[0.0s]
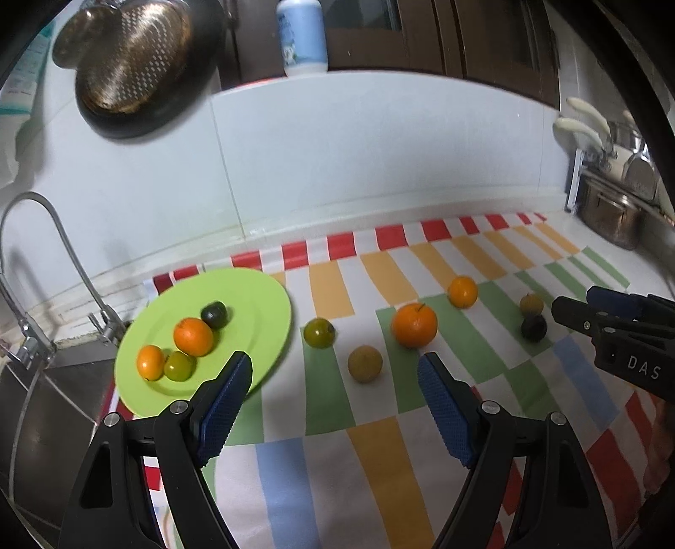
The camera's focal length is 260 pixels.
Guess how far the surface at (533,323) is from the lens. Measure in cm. 18.9
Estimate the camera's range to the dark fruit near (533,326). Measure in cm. 18.8
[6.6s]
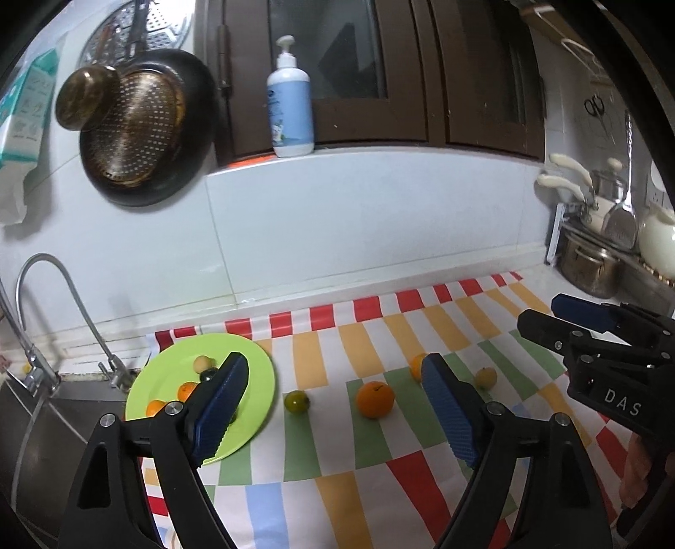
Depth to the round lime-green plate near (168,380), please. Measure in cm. 29.7
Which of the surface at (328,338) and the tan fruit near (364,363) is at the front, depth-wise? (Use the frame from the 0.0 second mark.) tan fruit near (364,363)
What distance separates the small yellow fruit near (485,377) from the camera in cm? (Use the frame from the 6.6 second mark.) 25.2
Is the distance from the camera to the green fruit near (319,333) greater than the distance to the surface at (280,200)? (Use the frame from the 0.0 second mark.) No
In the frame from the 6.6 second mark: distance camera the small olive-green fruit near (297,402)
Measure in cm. 25.4
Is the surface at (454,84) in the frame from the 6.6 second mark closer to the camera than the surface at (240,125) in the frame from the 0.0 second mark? No
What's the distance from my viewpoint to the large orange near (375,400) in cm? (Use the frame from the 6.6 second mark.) 24.1
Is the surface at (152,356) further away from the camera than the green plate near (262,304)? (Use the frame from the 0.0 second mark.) No
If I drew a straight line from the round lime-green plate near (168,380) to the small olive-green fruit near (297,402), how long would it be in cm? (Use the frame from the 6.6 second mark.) 20.0
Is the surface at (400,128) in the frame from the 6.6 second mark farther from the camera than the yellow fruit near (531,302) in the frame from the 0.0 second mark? Yes
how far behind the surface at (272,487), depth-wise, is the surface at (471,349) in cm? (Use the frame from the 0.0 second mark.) 7.1
